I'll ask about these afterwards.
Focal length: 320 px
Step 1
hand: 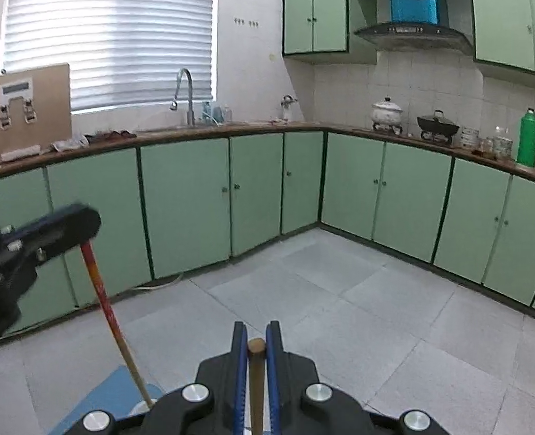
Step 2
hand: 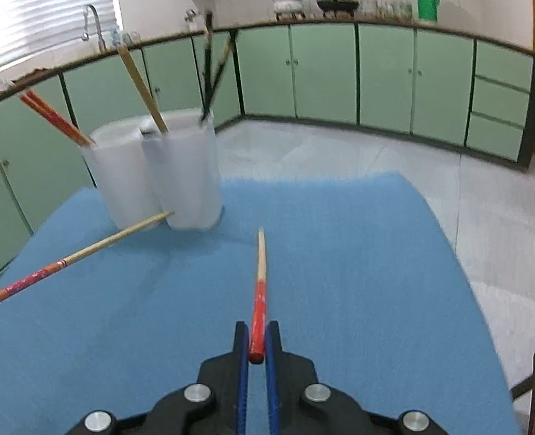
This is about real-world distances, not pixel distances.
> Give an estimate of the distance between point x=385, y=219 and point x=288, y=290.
I'd say 0.15 meters.
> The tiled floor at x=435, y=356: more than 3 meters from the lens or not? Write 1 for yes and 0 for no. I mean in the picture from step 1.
0
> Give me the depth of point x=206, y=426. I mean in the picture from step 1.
Looks like 0.06 meters.
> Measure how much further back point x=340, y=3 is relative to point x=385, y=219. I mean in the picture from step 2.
Something like 1.39 meters.
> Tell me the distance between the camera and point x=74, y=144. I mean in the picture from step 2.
Estimated at 1.31 meters.
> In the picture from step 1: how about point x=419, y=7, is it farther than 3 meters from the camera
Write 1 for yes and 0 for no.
0
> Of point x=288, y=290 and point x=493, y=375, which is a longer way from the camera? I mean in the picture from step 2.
Point x=288, y=290 is farther.
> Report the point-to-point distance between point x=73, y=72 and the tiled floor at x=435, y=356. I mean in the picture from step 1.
~2.29 meters
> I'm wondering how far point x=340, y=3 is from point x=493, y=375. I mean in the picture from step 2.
Somewhere around 2.23 meters.
